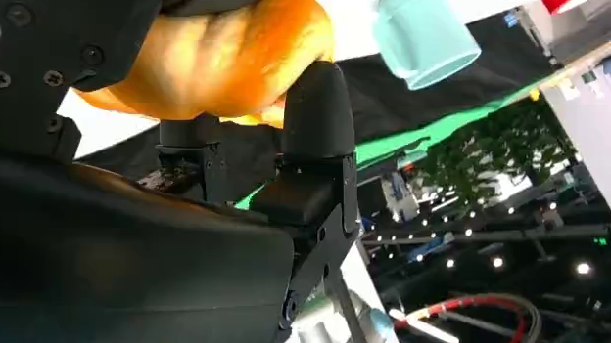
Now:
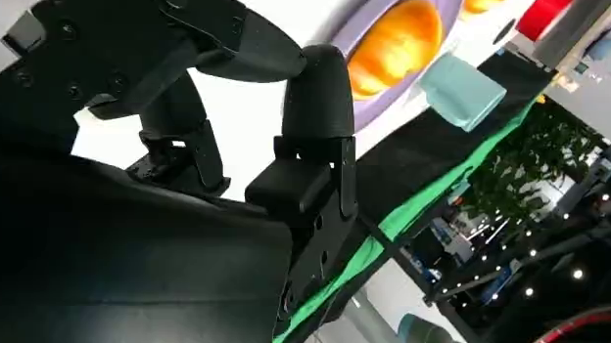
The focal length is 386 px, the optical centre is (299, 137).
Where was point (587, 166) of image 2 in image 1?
[550, 174]
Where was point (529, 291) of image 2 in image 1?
[450, 263]
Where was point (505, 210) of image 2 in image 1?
[458, 188]
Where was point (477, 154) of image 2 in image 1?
[439, 126]
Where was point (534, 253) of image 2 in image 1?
[469, 233]
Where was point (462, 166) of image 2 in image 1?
[418, 133]
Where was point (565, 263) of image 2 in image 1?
[492, 249]
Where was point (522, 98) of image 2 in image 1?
[511, 82]
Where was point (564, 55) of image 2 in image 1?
[578, 56]
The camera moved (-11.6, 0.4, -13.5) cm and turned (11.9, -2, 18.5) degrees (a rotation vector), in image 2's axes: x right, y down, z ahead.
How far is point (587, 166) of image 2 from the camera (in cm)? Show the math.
Same point in image 1: (550, 174)
Lens distortion: small
Without the rotation = (550, 174) rotated by (-11.9, 2, -18.5) degrees = (587, 169)
Disparity in y = 169 − 166 = 3 px, too small to triangulate
Depth ≈ 380.3 cm
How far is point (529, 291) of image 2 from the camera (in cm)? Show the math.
Same point in image 1: (450, 263)
Lens distortion: small
Without the rotation = (450, 263) rotated by (-11.9, 2, -18.5) degrees = (528, 296)
Disparity in y = 296 − 291 = 5 px, too small to triangulate
Depth ≈ 522.9 cm
